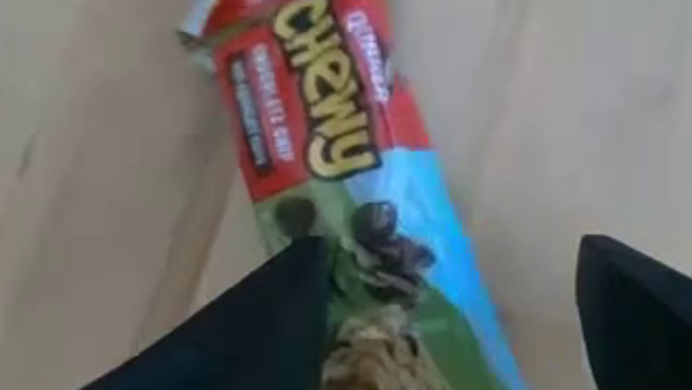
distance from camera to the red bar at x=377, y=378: 11.3 cm
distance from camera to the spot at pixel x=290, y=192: 12.1 cm
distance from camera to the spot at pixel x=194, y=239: 13.8 cm
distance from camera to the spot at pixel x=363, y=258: 11.6 cm
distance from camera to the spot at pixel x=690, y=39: 12.4 cm
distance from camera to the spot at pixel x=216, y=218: 13.8 cm
